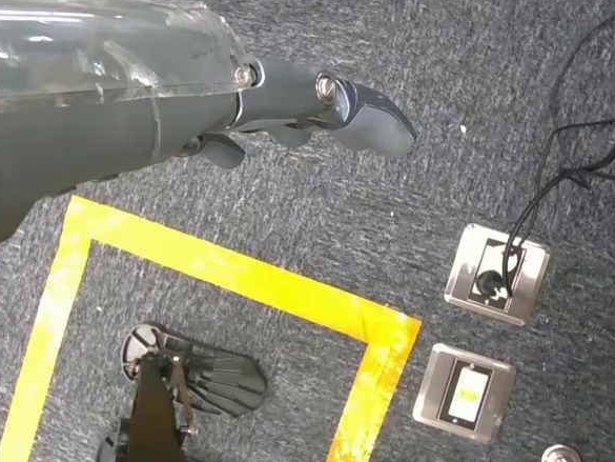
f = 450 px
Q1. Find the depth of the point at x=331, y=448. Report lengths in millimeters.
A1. 664 mm

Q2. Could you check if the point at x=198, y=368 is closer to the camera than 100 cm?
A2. yes

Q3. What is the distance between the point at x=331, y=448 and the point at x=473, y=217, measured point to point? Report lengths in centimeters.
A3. 39.3 cm

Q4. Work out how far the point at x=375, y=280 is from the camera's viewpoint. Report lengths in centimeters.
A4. 65.4 cm

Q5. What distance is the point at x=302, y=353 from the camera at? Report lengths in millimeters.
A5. 671 mm

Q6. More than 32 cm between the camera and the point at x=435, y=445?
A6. yes

